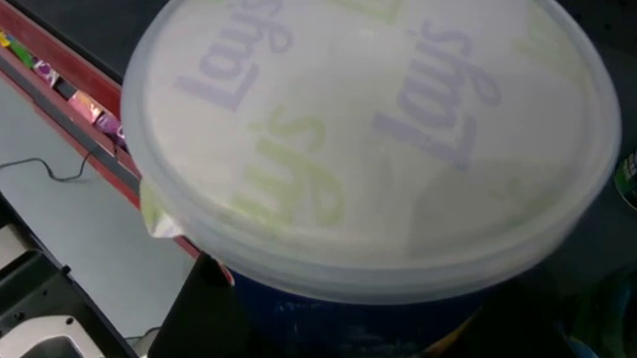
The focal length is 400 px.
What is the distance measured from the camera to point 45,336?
16.48 inches

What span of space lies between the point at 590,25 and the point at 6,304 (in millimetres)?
657

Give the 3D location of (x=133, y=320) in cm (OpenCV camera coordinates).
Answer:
(-54.2, 41.5, 117.5)

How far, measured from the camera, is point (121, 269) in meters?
1.251

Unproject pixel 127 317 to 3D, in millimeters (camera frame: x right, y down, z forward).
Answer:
(-563, 410, 1180)

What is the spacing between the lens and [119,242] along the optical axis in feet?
4.240

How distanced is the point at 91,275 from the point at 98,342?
0.955 metres

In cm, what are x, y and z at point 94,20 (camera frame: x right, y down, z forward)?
(-25.3, -17.9, 44.9)

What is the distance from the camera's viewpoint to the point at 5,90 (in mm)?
1594

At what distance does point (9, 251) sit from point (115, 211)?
0.936m

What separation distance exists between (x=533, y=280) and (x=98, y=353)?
41.1 cm

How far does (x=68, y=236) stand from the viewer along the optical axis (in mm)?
1309

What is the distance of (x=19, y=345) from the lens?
414 millimetres

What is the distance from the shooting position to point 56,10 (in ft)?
1.522

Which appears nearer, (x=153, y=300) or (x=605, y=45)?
(x=605, y=45)

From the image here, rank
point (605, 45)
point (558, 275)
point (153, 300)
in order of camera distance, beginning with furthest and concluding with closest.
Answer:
1. point (153, 300)
2. point (605, 45)
3. point (558, 275)

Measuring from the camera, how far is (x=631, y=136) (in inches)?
12.91

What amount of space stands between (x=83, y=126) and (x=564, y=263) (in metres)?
0.997

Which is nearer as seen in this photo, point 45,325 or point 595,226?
point 595,226

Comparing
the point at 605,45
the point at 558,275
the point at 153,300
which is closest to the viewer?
the point at 558,275

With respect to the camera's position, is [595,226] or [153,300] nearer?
[595,226]

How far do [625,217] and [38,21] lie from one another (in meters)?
0.601

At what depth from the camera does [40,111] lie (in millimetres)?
1503
